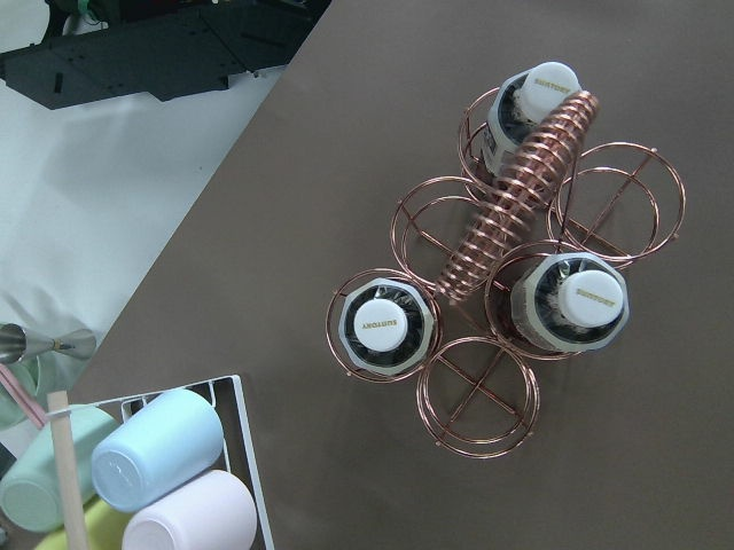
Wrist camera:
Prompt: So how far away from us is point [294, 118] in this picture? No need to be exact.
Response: About 22 inches

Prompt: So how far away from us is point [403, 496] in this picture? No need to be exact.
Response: About 20 inches

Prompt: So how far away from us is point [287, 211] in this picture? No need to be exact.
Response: About 22 inches

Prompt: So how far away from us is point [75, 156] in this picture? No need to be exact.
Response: About 29 inches

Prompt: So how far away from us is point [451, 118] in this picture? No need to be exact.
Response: About 21 inches

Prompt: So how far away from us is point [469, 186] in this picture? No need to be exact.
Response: About 20 inches

